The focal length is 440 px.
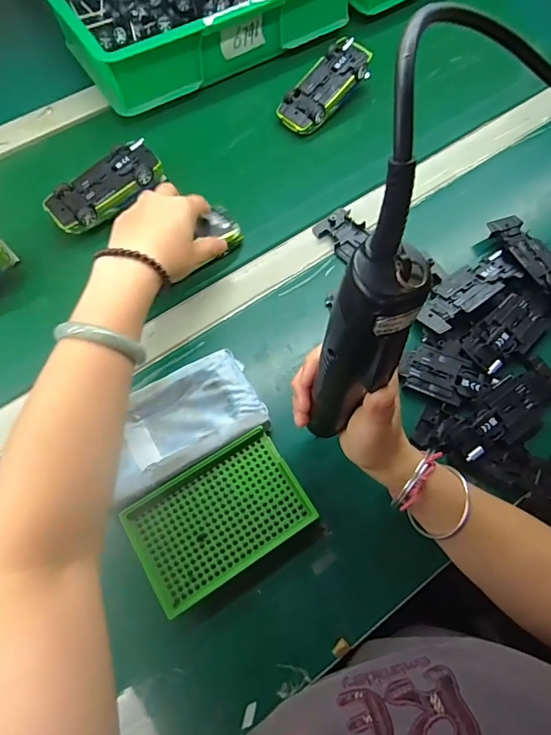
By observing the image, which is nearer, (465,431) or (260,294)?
(465,431)

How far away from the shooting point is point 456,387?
0.414m

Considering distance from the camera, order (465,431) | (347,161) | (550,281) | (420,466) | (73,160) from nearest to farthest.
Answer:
(420,466), (465,431), (550,281), (347,161), (73,160)

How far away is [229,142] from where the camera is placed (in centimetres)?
56.3

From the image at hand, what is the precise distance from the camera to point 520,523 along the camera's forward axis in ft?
1.123

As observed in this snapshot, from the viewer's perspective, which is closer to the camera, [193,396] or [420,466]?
[420,466]

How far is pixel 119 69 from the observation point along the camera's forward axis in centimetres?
50.0

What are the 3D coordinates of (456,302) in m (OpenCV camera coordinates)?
(0.181, -0.065, 0.441)

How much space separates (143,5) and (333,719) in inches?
27.91

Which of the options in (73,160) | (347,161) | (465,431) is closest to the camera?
(465,431)

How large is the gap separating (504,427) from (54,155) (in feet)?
2.475

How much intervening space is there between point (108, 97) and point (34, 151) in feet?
0.755

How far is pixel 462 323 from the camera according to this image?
43.8 cm

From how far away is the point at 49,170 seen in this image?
0.719m

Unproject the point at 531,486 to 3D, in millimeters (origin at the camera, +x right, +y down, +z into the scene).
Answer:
(223, 104, 385)

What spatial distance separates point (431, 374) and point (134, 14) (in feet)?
1.840

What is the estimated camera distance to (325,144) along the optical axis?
1.839ft

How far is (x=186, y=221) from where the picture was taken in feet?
1.236

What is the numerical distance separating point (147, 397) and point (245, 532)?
143 millimetres

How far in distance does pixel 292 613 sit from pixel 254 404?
171 millimetres

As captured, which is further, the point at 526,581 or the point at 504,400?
the point at 504,400

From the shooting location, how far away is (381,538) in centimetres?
37.2

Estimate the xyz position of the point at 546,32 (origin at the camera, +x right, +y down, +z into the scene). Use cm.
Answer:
(43.0, -53.0, 70.1)
